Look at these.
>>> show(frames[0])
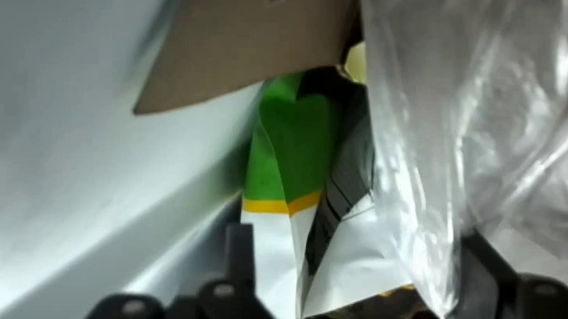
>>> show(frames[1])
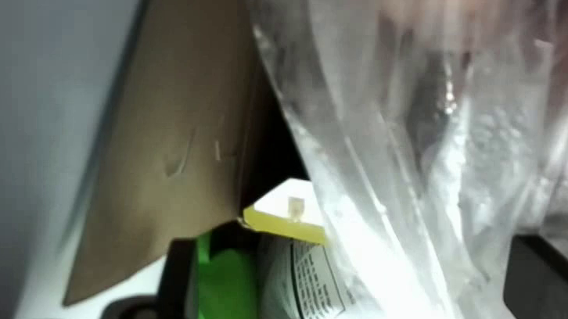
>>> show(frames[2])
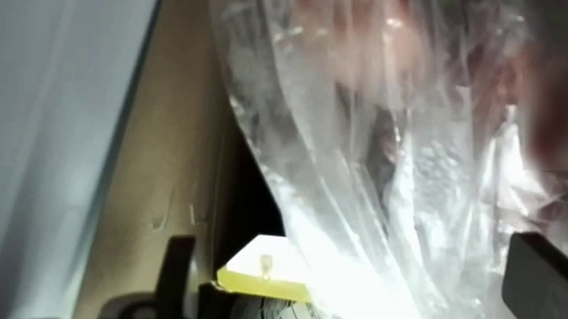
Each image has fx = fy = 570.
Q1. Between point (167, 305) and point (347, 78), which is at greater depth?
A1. point (347, 78)

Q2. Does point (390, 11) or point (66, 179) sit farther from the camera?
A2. point (390, 11)

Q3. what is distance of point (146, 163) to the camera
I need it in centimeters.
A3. 14.0

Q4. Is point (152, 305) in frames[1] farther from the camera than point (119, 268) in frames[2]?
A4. no

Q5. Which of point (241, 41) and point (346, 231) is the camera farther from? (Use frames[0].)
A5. point (346, 231)

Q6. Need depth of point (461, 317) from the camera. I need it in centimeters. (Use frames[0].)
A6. 15.6

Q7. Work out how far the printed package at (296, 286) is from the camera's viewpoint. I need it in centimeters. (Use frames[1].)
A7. 24.6

